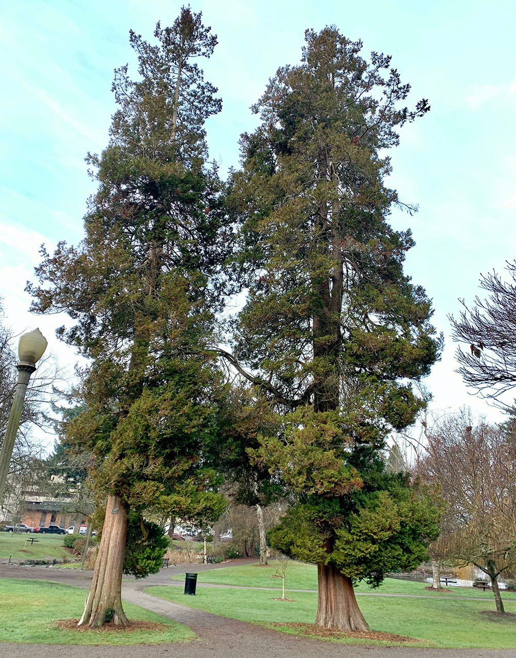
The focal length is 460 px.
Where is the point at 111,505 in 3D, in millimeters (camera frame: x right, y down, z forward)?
(-3751, 4509, 11867)

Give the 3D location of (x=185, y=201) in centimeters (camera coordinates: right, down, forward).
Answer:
(-228, -400, 1459)

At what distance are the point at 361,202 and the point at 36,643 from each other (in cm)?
1372

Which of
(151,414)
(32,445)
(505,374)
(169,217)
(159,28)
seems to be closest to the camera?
(505,374)

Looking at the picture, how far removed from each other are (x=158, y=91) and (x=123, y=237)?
244 inches

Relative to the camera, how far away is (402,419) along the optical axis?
11969 millimetres

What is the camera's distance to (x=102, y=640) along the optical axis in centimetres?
940

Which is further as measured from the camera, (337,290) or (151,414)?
(337,290)

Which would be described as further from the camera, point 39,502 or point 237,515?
point 39,502

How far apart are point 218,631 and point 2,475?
9.58 metres

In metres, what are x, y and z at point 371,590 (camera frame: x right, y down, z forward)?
(6.52, 15.04, 26.75)

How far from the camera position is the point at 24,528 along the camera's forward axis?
58.1 meters

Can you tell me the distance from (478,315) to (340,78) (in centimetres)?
1326

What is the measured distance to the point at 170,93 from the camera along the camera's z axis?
55.6ft

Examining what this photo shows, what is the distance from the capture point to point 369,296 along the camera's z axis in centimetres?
1356

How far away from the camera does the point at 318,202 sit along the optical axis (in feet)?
48.0

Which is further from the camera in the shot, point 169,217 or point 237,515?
point 237,515

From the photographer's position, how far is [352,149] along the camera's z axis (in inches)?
571

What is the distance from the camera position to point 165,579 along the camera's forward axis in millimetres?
25359

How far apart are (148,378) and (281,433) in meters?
3.84

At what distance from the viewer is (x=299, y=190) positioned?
14.8 m

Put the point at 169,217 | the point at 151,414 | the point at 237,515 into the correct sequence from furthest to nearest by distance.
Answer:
1. the point at 237,515
2. the point at 169,217
3. the point at 151,414

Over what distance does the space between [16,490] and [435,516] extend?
2235 centimetres
